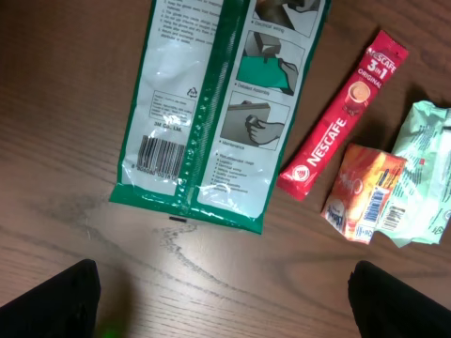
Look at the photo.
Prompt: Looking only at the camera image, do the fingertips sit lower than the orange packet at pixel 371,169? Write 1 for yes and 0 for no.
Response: 1.

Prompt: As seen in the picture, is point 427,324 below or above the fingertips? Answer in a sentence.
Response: In the picture, point 427,324 is below the fingertips.

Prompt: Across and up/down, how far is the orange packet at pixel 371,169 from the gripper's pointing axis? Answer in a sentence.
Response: The sideways and vertical offset from the gripper's axis to the orange packet at pixel 371,169 is 11.4 centimetres to the right and 3.0 centimetres down.

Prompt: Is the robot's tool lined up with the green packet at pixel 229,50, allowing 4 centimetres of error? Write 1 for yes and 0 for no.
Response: 0

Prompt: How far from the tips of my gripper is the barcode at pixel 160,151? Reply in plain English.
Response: Straight-line range from the fingertips to the barcode at pixel 160,151: 17.4 centimetres.

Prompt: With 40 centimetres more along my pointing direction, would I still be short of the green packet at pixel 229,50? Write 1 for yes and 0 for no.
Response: 0

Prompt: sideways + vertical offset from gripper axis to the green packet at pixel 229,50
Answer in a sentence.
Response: To line the gripper up with the green packet at pixel 229,50 in its own frame, it should move 0.6 centimetres to the right and 5.1 centimetres up.

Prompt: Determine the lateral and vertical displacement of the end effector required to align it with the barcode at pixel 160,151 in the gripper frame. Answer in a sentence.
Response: To line the gripper up with the barcode at pixel 160,151 in its own frame, it should move 5.1 centimetres to the left and 2.6 centimetres down.

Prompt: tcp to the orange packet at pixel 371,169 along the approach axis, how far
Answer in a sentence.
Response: Ignoring sideways offset, the orange packet at pixel 371,169 is ahead of the fingertips along the gripper's pointing direction by 13.8 centimetres.

